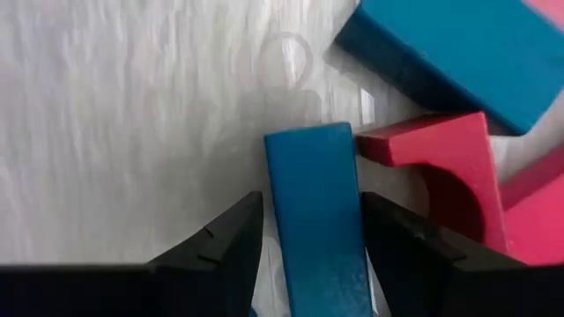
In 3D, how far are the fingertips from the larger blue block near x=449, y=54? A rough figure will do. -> 3 in
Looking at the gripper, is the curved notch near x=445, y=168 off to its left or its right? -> right
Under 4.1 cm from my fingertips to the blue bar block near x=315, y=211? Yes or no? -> yes
